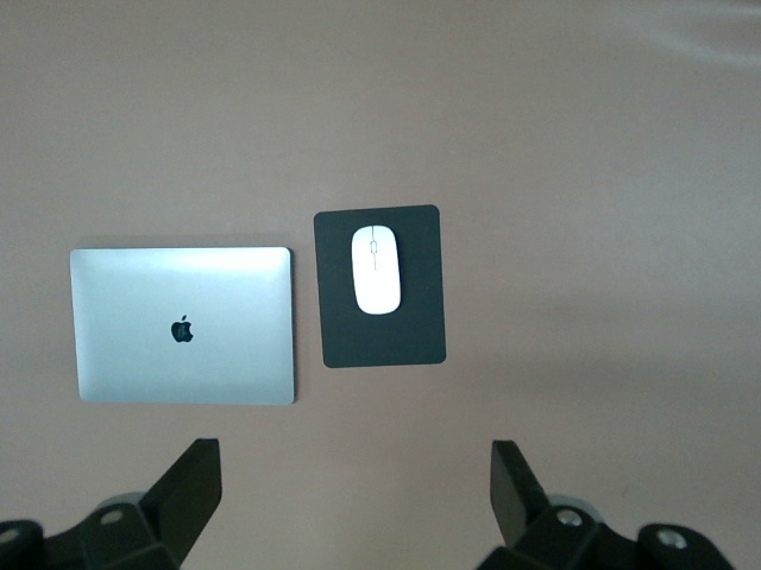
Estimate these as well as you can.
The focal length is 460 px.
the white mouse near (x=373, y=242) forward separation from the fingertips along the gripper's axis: 17.3in.
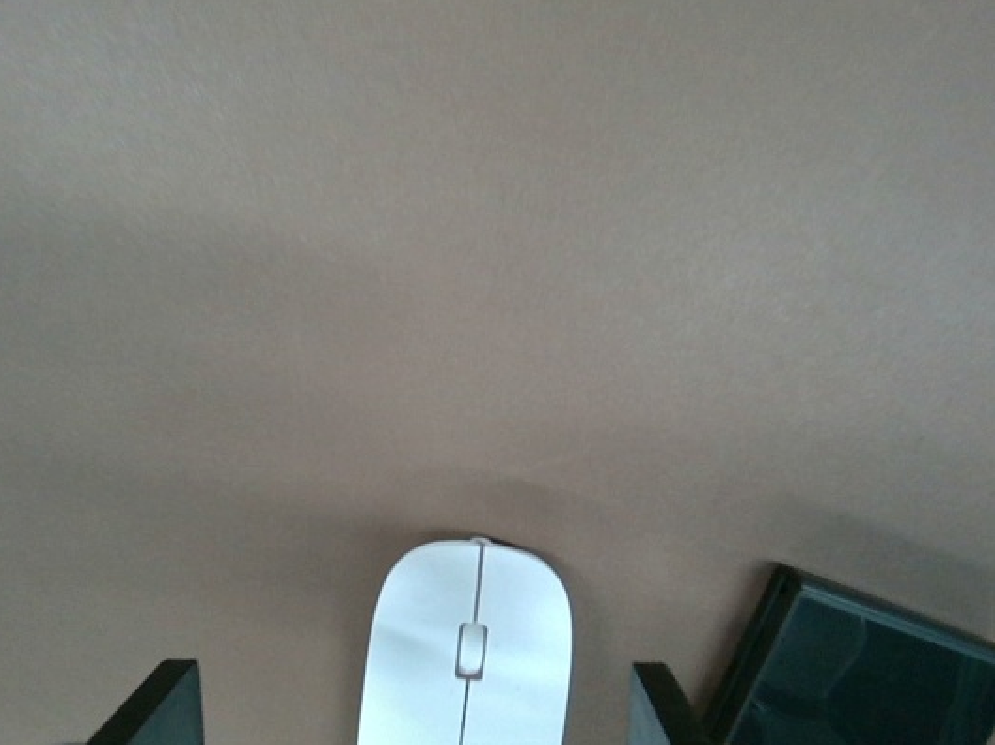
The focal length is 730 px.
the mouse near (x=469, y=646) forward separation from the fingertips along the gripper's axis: 1.2in.
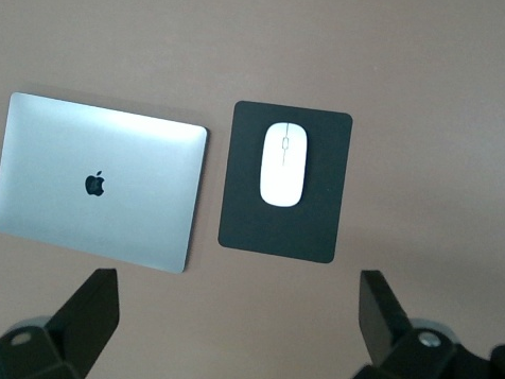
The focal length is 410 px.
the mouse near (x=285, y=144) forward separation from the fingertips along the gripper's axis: 15.7in.
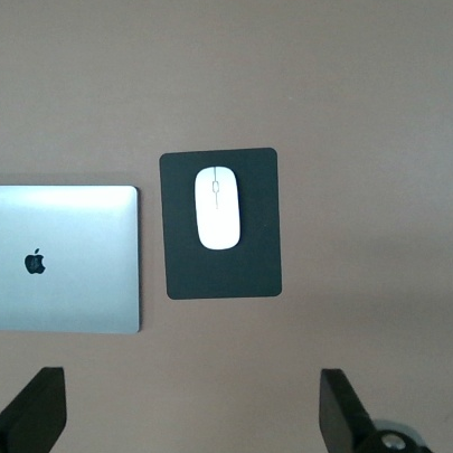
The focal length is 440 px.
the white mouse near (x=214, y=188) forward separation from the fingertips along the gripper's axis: 17.4in.
